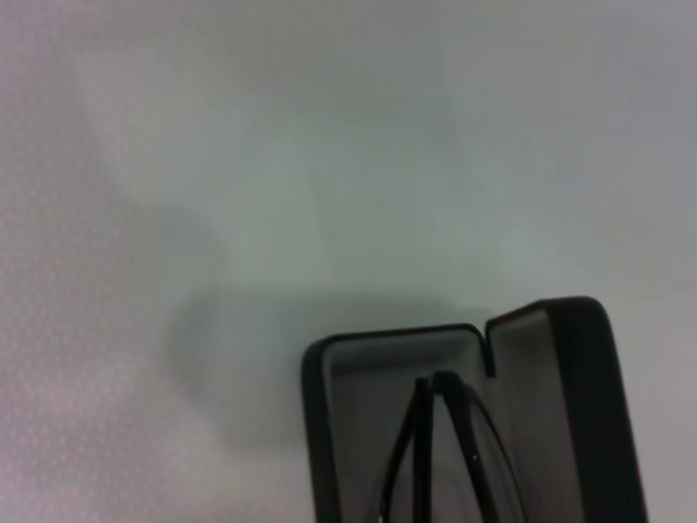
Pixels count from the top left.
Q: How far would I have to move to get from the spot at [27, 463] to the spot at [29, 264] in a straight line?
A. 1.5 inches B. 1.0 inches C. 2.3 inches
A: C. 2.3 inches
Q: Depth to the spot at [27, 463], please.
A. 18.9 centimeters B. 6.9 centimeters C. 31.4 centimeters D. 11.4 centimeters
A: A. 18.9 centimeters
